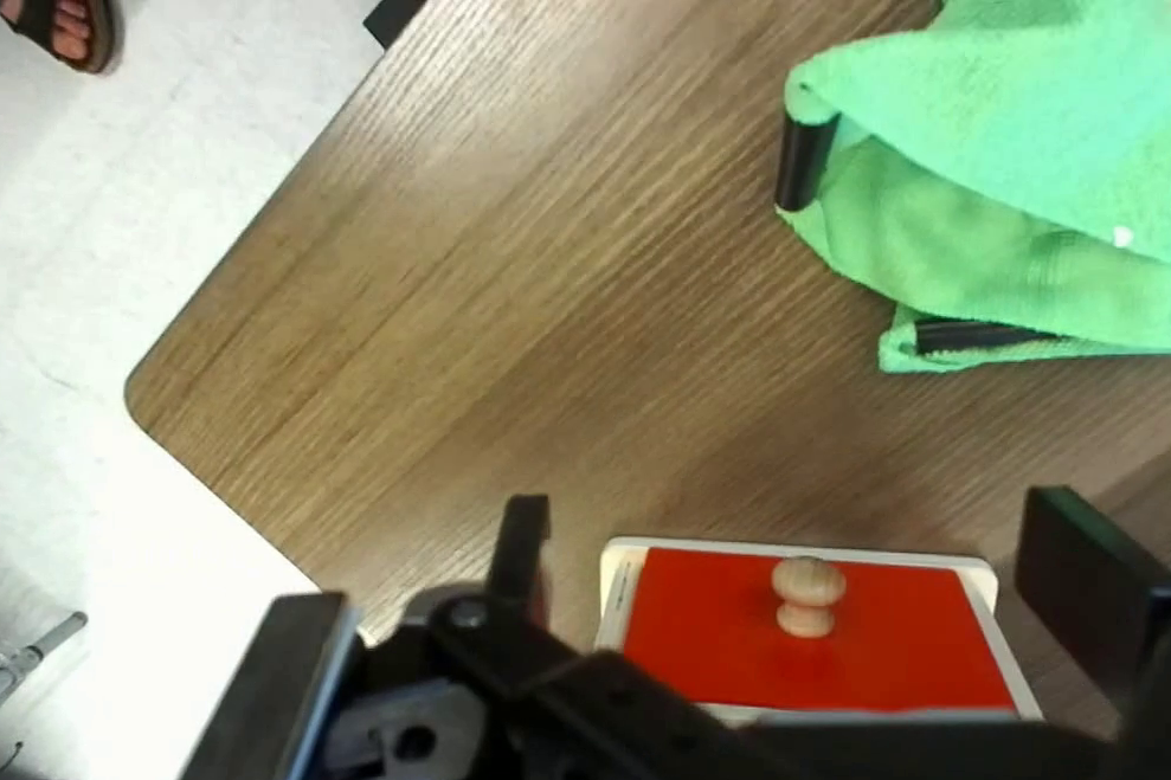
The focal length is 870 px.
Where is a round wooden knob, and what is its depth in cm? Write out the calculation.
Location: (809, 581)
Opposite edges: (772, 581), (844, 581)
Size in the image = 844 − 772 = 72 px
True size ≈ 2.4 cm
Distance = focal length × true size ÷ size in the image = 870 × 2.4 ÷ 72 = 29.0 cm
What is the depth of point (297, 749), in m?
0.088
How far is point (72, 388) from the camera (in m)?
1.213
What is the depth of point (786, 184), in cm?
28.1
